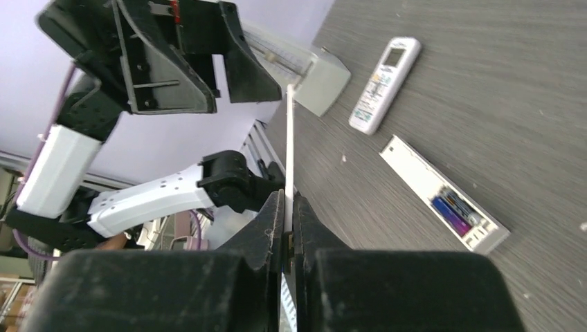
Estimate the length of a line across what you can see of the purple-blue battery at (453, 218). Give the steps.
Physical size ~ 4.1 cm
Endpoints: (433, 199), (467, 232)
Apparent size = sqrt((467 - 433)**2 + (232 - 199)**2) = 47 px
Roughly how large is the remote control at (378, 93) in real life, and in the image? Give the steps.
Physical size ~ 13.1 cm
Endpoints: (359, 130), (409, 37)
Apparent size = sqrt((409 - 359)**2 + (130 - 37)**2) = 106 px
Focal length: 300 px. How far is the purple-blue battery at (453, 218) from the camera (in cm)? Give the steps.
Distance from the camera = focal length * physical size / apparent size = 300 * 4.1 / 47 = 26.2 cm
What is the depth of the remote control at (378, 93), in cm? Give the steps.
Distance from the camera = focal length * physical size / apparent size = 300 * 13.1 / 106 = 37.1 cm
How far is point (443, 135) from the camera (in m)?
0.315
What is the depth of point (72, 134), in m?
0.361
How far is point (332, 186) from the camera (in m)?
0.446
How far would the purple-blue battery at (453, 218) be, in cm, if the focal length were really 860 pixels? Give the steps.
Distance from the camera = focal length * physical size / apparent size = 860 * 4.1 / 47 = 75.0 cm
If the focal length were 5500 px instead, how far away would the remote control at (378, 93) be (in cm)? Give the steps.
Distance from the camera = focal length * physical size / apparent size = 5500 * 13.1 / 106 = 679.7 cm
